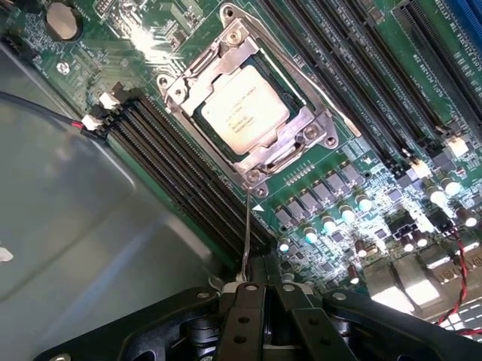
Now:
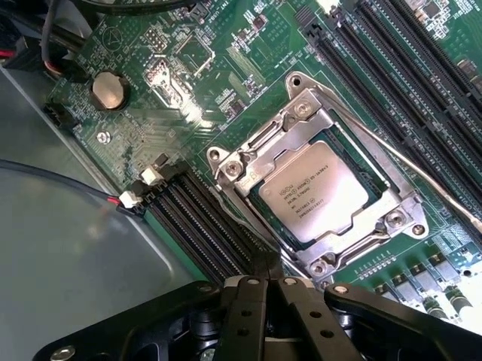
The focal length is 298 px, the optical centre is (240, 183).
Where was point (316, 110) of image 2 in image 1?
[244, 37]
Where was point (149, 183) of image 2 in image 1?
[107, 106]
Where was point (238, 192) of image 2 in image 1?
[184, 114]
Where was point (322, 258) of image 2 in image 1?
[256, 168]
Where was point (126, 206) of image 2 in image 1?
[88, 128]
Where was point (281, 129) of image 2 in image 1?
[217, 56]
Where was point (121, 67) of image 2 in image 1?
out of view
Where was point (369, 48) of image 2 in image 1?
out of view
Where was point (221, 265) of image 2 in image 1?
[176, 180]
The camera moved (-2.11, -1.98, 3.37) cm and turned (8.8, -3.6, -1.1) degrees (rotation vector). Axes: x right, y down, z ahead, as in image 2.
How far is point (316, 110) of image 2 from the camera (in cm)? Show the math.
In image 1: (244, 37)
Lens distortion: small
With the camera's turn undone = (244, 37) rotated by (-8.8, 3.6, 1.1) degrees = (264, 90)
Parallax in x = 264 - 316 = -52 px
Pixels from centre = 264 - 240 = 24 px
Depth = (focal length * move right - pixels from centre * move ahead) / parallax = (298 * (-2.11) - 24 * 3.37) / (-52) = (-628.78 - 80.88) / (-52) = -709.66 / (-52) = 13.6 cm
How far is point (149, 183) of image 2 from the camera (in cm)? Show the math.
In image 1: (107, 106)
Lens distortion: small
With the camera's turn undone = (107, 106) rotated by (-8.8, 3.6, 1.1) degrees = (133, 152)
Parallax in y = 152 - 183 = -31 px
Pixels from centre = 152 - 183 = -31 px
Depth = (focal length * move down - pixels from centre * move ahead) / parallax = (298 * (-1.98) - (-31) * 3.37) / (-31) = (-590.04 - (-104.47)) / (-31) = -485.57 / (-31) = 15.7 cm
